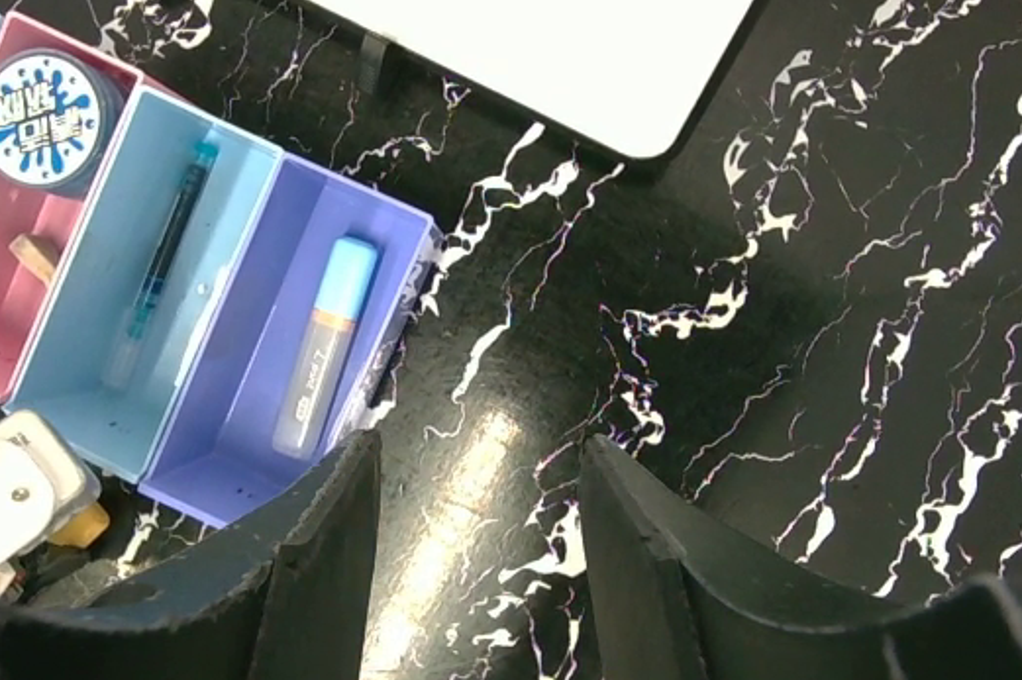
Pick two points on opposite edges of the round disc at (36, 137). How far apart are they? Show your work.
Physical size ~ 6.2 cm
Opposite edges: (16, 182), (72, 59)
Size in the image = sqrt((72 - 16)**2 + (182 - 59)**2) = 135 px
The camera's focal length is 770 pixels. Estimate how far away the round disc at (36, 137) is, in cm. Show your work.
Distance = focal length * physical size / size in the image = 770 * 6.2 / 135 = 35.4 cm
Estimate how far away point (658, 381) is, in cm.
40.0
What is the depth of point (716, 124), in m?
0.393
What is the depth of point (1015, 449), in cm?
38.5
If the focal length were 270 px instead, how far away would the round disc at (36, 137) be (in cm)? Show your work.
Distance = focal length * physical size / size in the image = 270 * 6.2 / 135 = 12.4 cm
